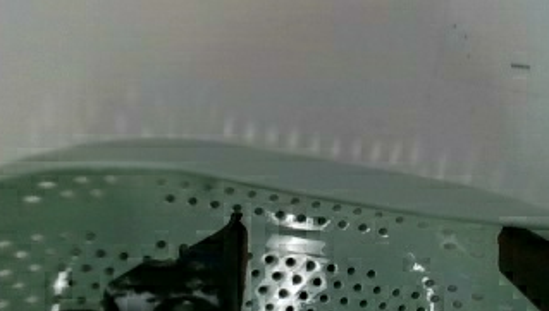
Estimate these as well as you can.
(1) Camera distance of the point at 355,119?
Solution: About 20.7 cm
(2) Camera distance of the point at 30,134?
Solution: About 20.1 cm
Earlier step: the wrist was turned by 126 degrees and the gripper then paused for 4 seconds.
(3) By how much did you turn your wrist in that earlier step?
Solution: 126 degrees
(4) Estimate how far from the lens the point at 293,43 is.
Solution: About 19.8 cm
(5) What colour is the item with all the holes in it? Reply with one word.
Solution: Green
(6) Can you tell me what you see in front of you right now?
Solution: A pale green surface full of small round holes, with a curved rim, lies against a plain greyish background, with dark gripper fingers reaching in from the bottom and right.
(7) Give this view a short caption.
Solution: Gripper over a perforated container
